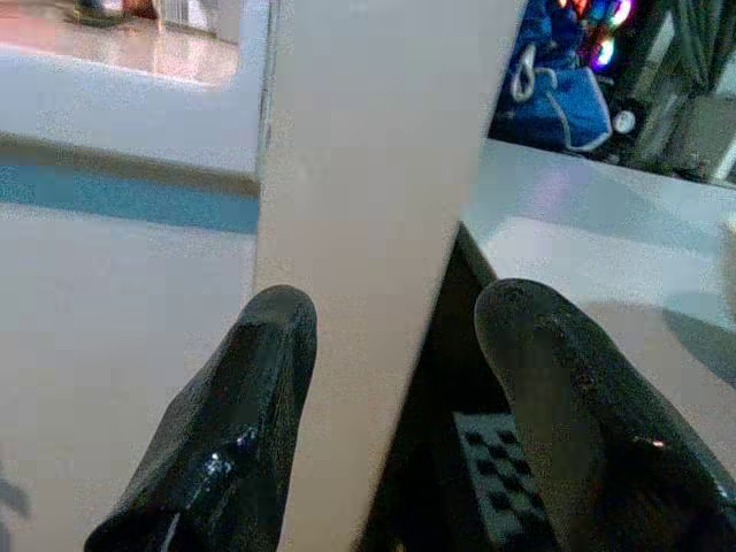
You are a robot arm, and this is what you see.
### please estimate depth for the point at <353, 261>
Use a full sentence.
The point at <353, 261> lies at roughly 25.2 centimeters from the camera.

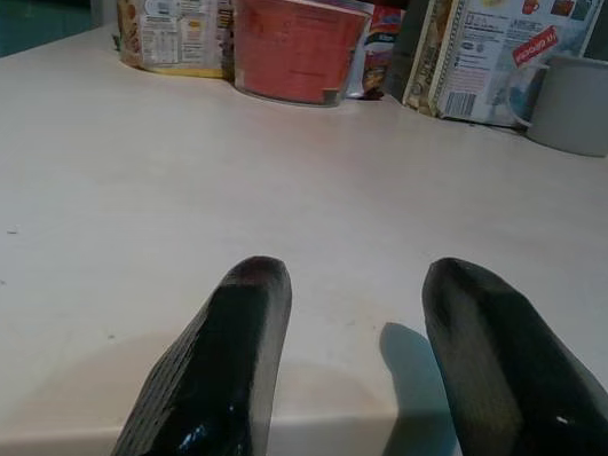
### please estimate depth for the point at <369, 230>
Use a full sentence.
The point at <369, 230> lies at roughly 18.9 centimeters from the camera.

